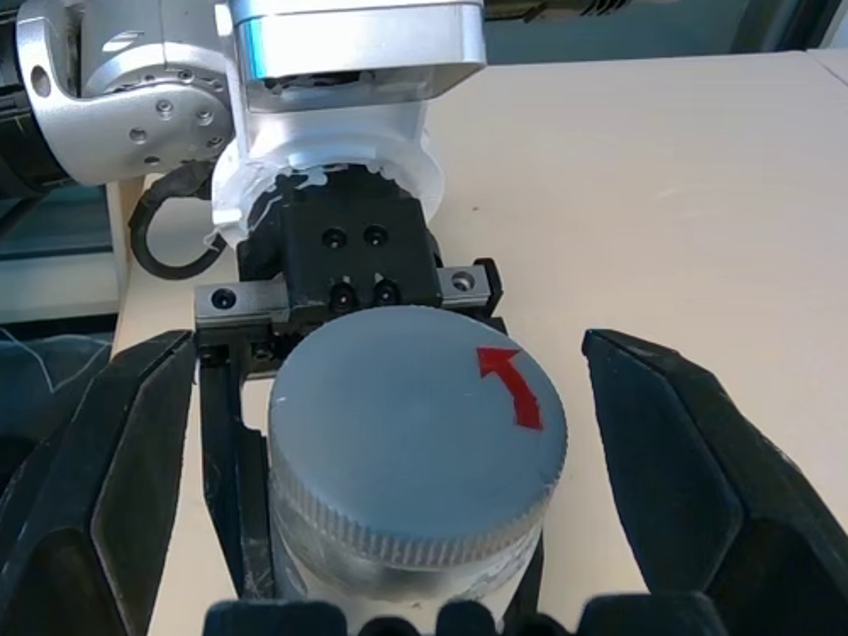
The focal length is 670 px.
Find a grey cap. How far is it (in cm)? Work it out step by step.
Location: (418, 426)
Endpoints: (270, 437), (565, 437)
Apparent size = 565 - 270 = 295 px
True size ≈ 4.7 cm
Distance = focal length · true size / apparent size = 670 · 4.7 / 295 = 10.7 cm
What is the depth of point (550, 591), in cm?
27.1
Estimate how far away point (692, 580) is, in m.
0.083
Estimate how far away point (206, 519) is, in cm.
29.8
